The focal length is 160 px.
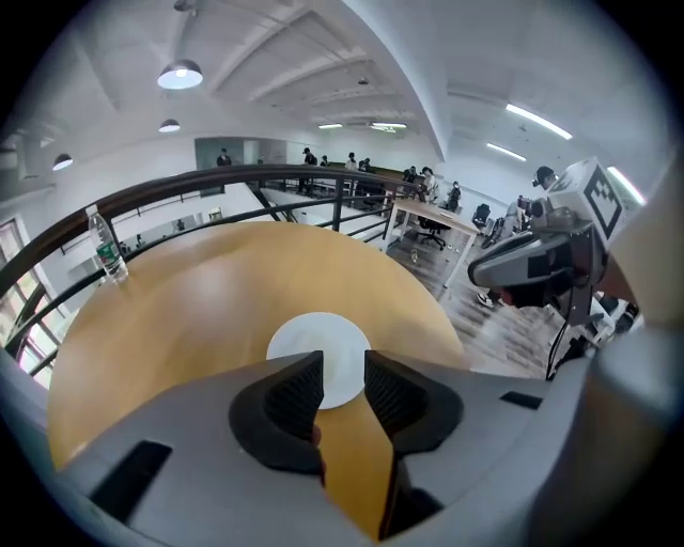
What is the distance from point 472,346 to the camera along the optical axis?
1.155 m

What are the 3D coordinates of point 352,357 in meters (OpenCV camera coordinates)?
(0.015, 0.127, 0.219)

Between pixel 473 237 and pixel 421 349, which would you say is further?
pixel 473 237

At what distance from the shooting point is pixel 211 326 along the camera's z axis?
225 mm

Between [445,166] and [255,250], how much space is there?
6.529 m

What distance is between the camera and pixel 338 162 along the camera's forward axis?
5979mm

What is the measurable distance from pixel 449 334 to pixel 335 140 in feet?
25.232

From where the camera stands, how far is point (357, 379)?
0.192 metres

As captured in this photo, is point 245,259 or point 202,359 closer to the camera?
point 202,359

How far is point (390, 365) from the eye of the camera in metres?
0.074

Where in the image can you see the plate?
(317,347)

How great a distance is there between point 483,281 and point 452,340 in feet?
0.680

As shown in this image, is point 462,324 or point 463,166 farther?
point 463,166

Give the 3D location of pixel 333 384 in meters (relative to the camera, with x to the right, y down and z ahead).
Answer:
(-0.010, 0.148, 0.185)

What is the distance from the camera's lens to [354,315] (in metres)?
0.297

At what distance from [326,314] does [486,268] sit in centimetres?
24.4

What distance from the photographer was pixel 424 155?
4549 mm

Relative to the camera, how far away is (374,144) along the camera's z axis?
16.707 ft
